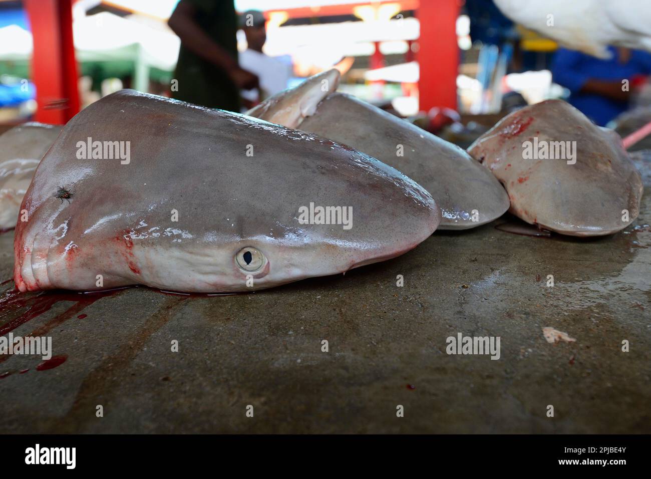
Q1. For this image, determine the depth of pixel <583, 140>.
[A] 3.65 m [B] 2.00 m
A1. B

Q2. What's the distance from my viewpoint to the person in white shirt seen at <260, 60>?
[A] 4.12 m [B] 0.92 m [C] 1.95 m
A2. A

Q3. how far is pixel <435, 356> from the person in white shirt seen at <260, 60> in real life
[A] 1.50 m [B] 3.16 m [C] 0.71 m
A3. B

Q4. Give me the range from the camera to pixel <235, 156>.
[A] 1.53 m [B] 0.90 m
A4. A

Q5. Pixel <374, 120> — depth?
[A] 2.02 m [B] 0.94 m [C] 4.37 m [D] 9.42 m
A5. A

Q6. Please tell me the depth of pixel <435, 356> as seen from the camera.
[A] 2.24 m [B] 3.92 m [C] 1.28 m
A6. C

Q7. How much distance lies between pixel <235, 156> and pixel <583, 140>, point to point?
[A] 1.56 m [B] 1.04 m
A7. B

